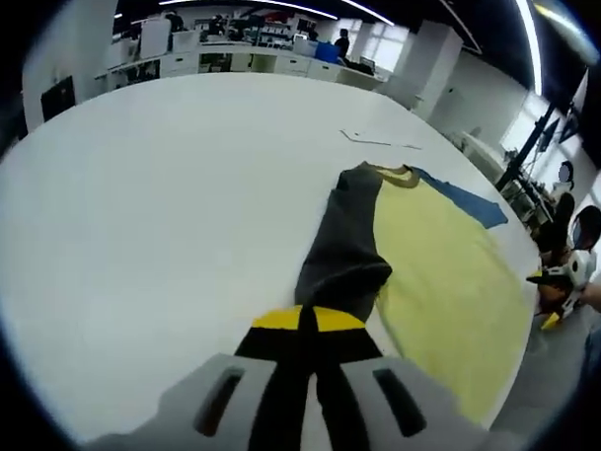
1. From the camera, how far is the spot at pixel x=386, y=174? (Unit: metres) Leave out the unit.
0.325
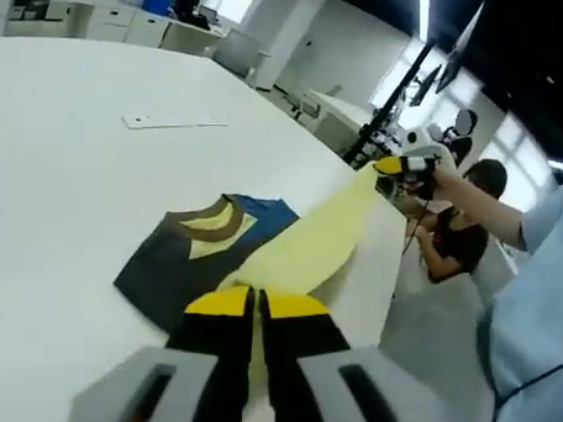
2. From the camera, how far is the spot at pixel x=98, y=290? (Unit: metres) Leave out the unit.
0.206
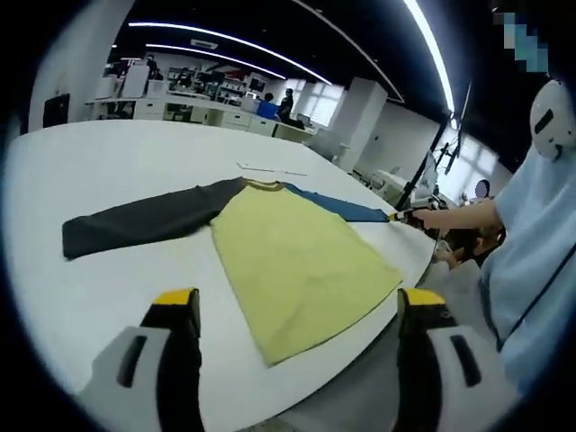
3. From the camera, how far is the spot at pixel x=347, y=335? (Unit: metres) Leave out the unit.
0.228
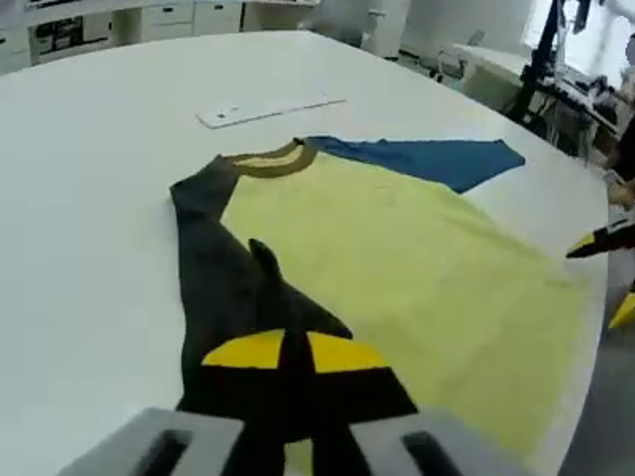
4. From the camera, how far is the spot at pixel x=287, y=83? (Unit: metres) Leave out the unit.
0.611
